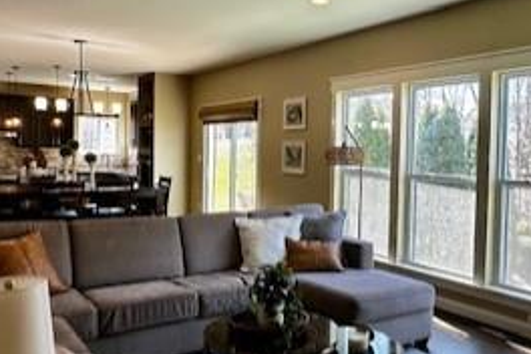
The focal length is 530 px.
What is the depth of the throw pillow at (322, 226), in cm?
445.7
